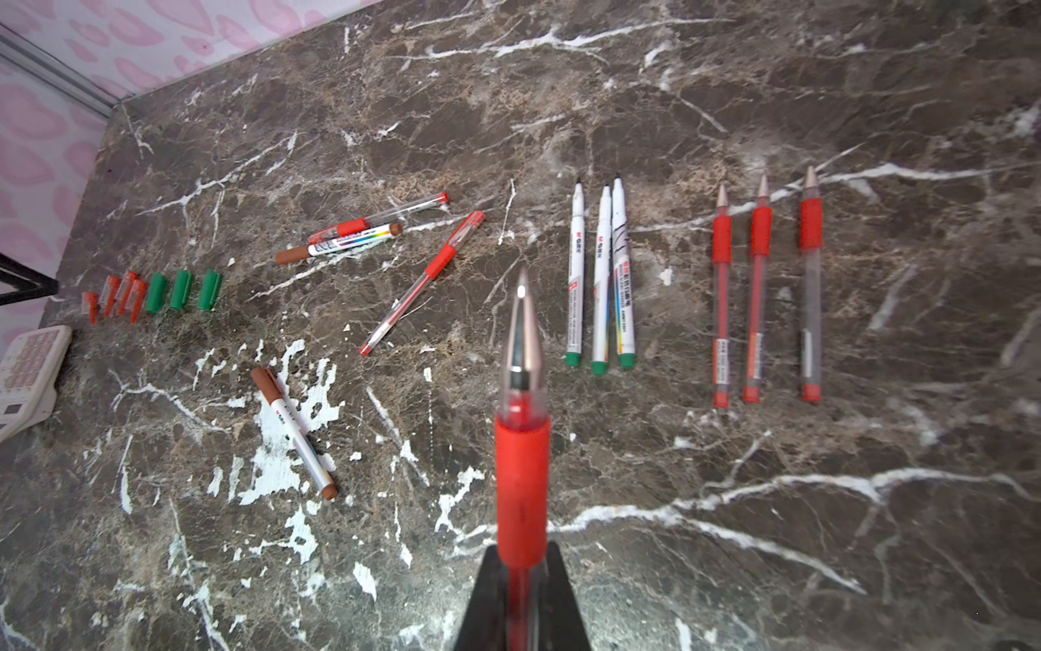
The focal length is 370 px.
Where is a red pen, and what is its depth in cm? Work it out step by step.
Position in the image: (468, 227)
Opposite edges: (361, 353), (481, 211)
Size in the image = √((481 - 361)² + (353 - 211)²) = 186 px
Real size ≈ 14.9 cm
Distance = focal length · real size / size in the image = 370 · 14.9 / 186 = 29.6 cm
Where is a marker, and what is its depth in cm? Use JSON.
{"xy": [262, 376], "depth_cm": 33.3}
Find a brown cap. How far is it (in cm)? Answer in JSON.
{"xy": [298, 254], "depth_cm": 35.6}
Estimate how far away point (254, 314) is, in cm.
37.0
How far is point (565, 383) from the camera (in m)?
0.25
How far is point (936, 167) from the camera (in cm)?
21.1
